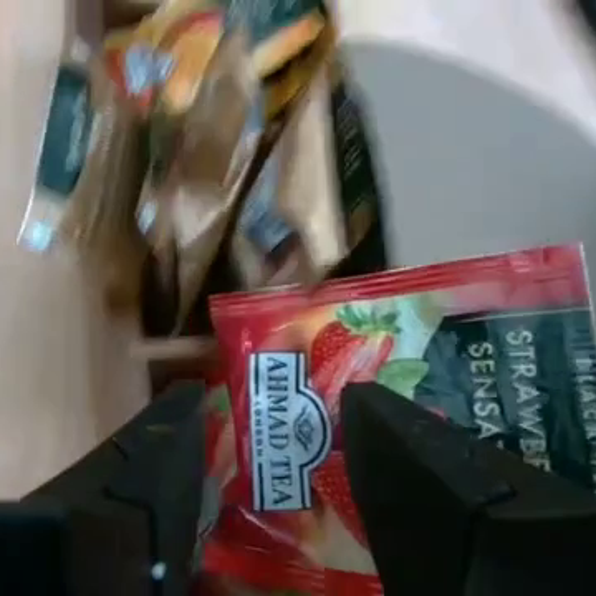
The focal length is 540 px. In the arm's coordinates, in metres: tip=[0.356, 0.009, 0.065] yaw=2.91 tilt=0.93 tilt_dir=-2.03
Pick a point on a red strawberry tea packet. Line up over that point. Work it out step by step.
Red strawberry tea packet: pixel (467, 331)
Where the gripper would land: (255, 408)
Gap right in the picture ≈ 0.039 m
Gap up in the picture ≈ 0.012 m
Picture right, in the arm's axes = (cos(yaw), sin(yaw)) = (cos(2.91), sin(2.91)) = (-0.973, 0.230)
Picture up, in the arm's axes = (-sin(yaw), cos(yaw)) = (-0.230, -0.973)
Move = gap right × picture right + gap up × picture up = 0.039 × (-0.973, 0.230) + 0.012 × (-0.230, -0.973) = (-0.041, -0.003) m
New position = tip + move = (0.356, 0.009) + (-0.041, -0.003) = (0.315, 0.006) m
Length of the move = √((-0.041)² + (-0.003)²) = 0.041 m
Lined up before the move (within 0.02 m)? 0.041 ≥ 0.02, so no
